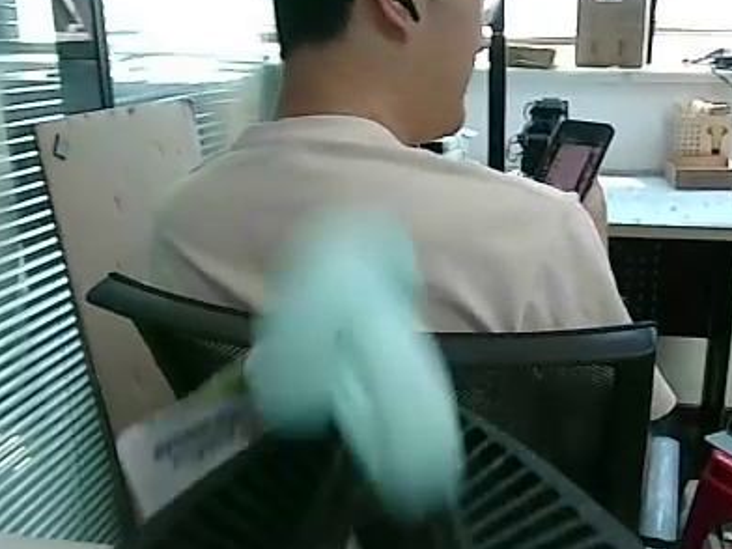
How far is the surface at (710, 316) from me, looking through this camera?
a) 199 centimeters b) 96 centimeters
Answer:
a
i need the depth for the surface at (617, 329)
a) 114 centimeters b) 60 centimeters
Answer:
b
Next, the distance between the surface at (617, 329) and the surface at (86, 262).
a) 94 centimeters b) 64 centimeters
Answer:
a
which one is more distant the surface at (245, 232) or the surface at (86, 262)
a) the surface at (86, 262) b) the surface at (245, 232)
Answer:
a
how far is it the surface at (676, 281) to the surface at (262, 66)
a) 233 centimeters b) 115 centimeters
Answer:
b
The surface at (262, 66) — depth?
a) 104 centimeters b) 212 centimeters c) 435 centimeters
Answer:
b
Roughly how far is the surface at (245, 232) from the surface at (658, 307) in the actual scene?
a) 269 centimeters b) 153 centimeters
Answer:
b
Please report the distance between the lens and the surface at (676, 281).
a) 900 centimeters b) 422 centimeters c) 198 centimeters
Answer:
c
